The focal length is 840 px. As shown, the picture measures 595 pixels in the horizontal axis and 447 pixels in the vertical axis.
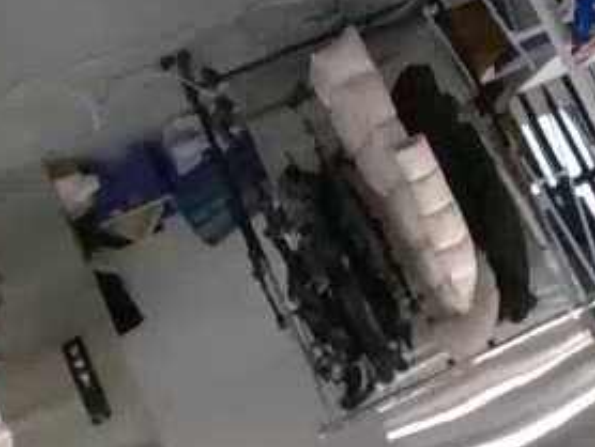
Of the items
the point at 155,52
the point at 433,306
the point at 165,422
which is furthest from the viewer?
the point at 165,422

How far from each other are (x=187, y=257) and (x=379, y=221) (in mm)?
1562

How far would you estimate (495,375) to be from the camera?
3.657 meters

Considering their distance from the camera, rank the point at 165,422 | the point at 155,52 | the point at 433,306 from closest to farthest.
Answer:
the point at 155,52
the point at 433,306
the point at 165,422

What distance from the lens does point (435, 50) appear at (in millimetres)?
3934

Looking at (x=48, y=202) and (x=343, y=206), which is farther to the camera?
(x=48, y=202)

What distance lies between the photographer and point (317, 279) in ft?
10.368

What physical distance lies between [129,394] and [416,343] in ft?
4.099

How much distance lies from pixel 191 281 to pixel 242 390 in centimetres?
65.5

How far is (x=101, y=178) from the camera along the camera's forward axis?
4.085 metres

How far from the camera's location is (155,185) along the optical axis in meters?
4.132

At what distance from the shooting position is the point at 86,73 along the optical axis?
3.031 metres

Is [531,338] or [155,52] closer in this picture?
[155,52]

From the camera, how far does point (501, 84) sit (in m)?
3.914

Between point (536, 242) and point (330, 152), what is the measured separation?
3.040 ft

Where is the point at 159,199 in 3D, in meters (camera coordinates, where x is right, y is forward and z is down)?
(-0.682, 4.192, -0.123)

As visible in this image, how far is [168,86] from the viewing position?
347.4 centimetres

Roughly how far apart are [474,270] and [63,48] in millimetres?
1680

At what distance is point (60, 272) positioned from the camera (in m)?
3.702

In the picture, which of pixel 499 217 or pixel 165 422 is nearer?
pixel 499 217

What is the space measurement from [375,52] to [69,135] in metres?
1.443

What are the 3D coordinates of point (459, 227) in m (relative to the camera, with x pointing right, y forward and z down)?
(0.600, 3.132, 0.012)

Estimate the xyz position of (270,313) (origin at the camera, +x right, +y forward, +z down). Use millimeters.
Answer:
(-142, 4593, 473)
